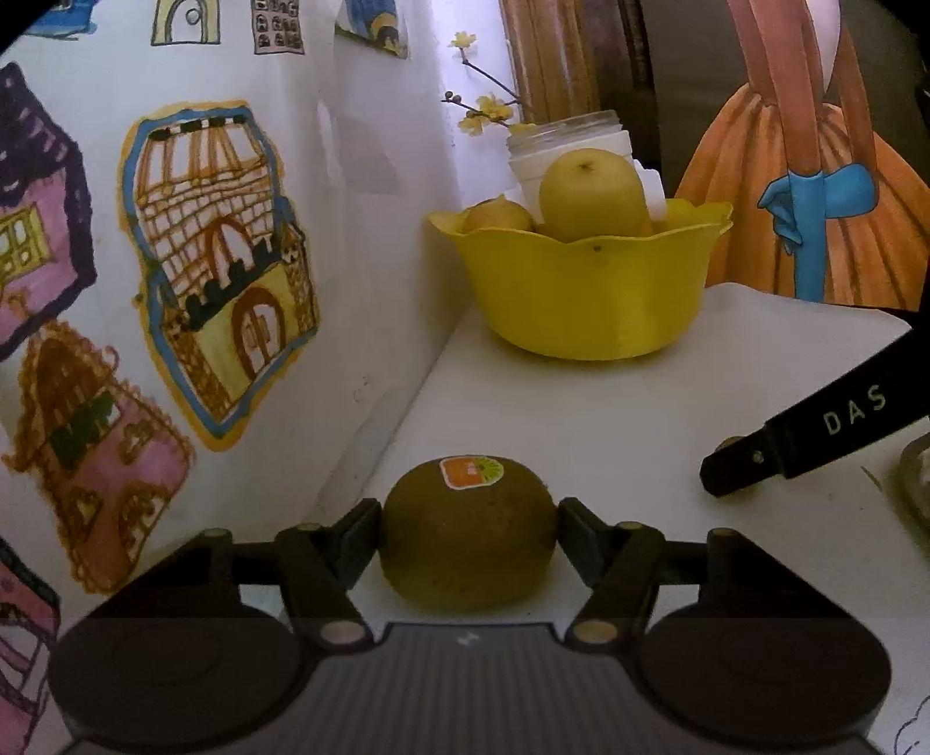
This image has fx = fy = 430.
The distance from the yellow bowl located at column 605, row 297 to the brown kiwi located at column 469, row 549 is 0.164 m.
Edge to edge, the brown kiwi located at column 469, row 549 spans 0.057 m.
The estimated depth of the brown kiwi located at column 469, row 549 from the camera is 0.126 m.
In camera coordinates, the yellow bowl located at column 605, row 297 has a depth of 0.228 m.
